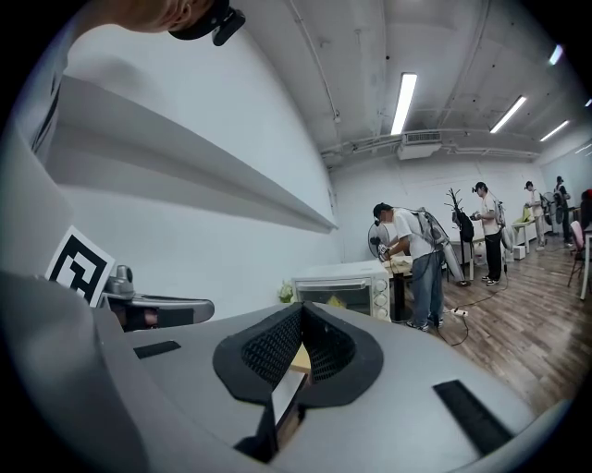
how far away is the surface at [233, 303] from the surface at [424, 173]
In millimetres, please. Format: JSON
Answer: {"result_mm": 4307}
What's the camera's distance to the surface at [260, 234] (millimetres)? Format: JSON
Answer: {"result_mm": 767}
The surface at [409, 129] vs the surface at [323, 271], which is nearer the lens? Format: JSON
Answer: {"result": "surface at [323, 271]"}
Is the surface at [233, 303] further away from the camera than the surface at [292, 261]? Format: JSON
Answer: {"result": false}
